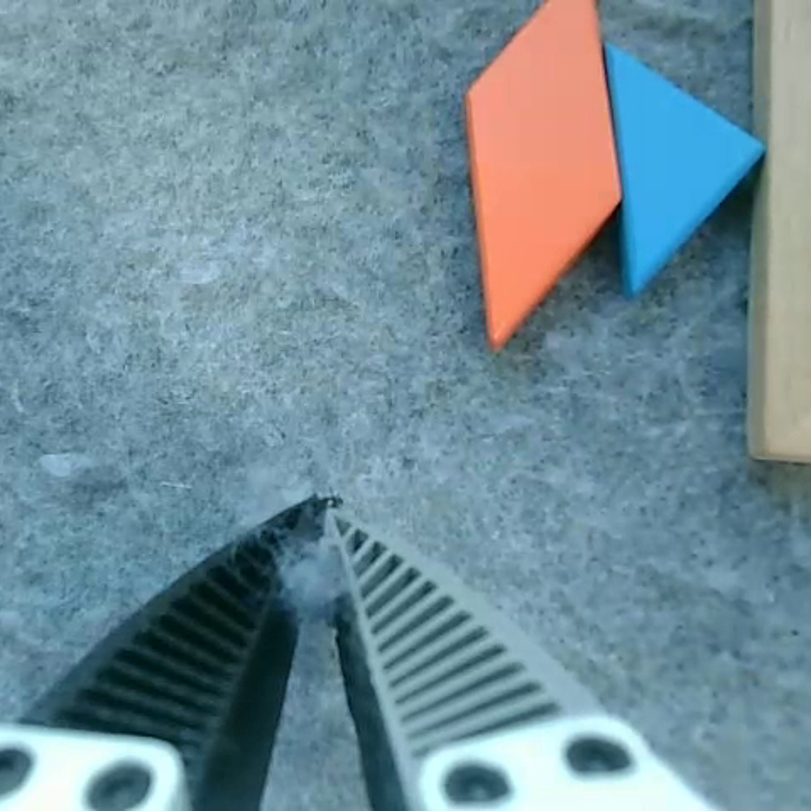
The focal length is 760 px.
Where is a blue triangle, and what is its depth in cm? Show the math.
Pixel: (671, 161)
Edges: (621, 169), (759, 159)
Apparent span = √((759 - 621)² + (169 - 159)²) = 138 px
True span ≈ 2.3 cm
Distance from the camera = focal length · true span / apparent span = 760 · 2.3 / 138 = 12.7 cm
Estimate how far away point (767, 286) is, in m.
0.126
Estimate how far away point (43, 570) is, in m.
0.148
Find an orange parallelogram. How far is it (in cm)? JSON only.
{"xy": [544, 161], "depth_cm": 13.5}
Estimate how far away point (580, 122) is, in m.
0.135
